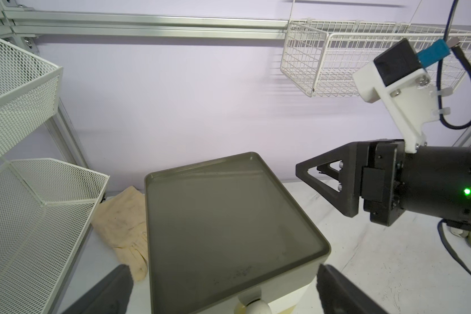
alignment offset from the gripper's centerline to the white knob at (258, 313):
3.3 cm right, 12.7 cm down
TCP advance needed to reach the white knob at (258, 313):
5.0 cm
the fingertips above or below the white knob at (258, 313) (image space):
above
